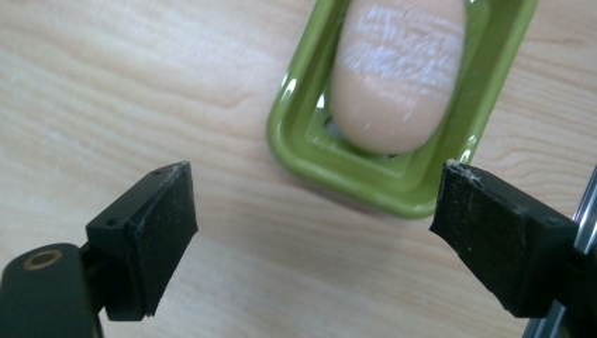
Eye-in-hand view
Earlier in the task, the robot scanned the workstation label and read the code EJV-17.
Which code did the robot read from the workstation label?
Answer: The robot read the code EJV-17.
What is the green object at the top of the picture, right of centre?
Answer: It is a green dish holding a pale, rounded bar that looks like soap.
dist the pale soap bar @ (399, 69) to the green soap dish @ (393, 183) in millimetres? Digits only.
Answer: 57
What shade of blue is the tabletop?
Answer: The tabletop isn't blue; it is a light wood colour with visible grain.
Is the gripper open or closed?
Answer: It is open.
